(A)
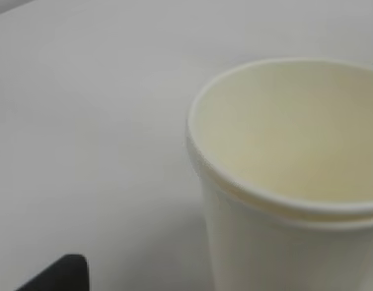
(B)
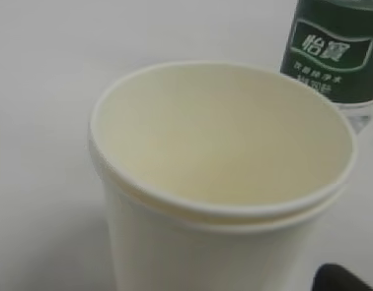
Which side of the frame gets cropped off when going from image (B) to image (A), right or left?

Right.

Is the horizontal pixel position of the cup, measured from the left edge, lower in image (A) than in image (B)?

No.

